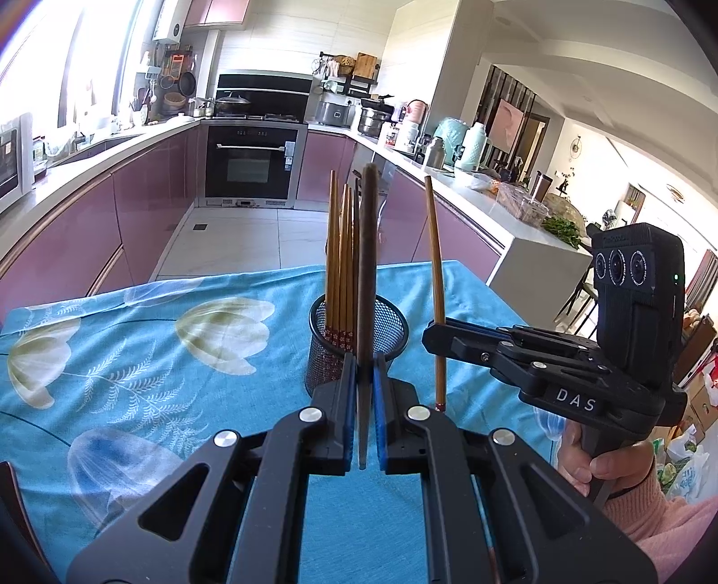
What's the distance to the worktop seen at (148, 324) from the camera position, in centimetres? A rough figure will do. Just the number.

28

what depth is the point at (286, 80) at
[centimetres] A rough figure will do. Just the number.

198

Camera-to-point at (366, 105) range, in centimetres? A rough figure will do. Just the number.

180

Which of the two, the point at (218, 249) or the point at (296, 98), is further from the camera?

point at (296, 98)

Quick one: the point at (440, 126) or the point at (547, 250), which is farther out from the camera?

point at (440, 126)

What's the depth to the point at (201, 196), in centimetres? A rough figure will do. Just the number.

205

